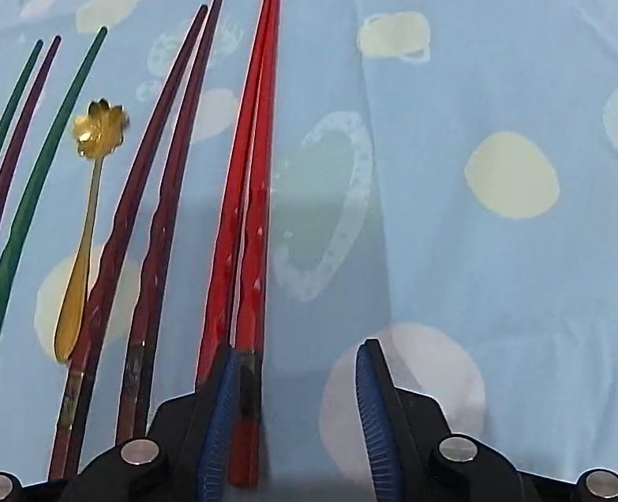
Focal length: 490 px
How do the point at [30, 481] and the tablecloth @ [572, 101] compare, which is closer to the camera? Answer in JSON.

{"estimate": "point at [30, 481]"}

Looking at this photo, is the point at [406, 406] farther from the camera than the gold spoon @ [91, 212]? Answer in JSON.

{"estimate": false}

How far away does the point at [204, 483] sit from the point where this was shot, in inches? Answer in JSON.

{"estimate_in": 3.0}

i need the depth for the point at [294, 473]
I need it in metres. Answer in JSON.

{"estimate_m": 0.124}

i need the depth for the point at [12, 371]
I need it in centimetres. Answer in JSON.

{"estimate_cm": 15.3}

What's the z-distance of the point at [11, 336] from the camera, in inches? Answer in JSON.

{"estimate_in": 6.3}

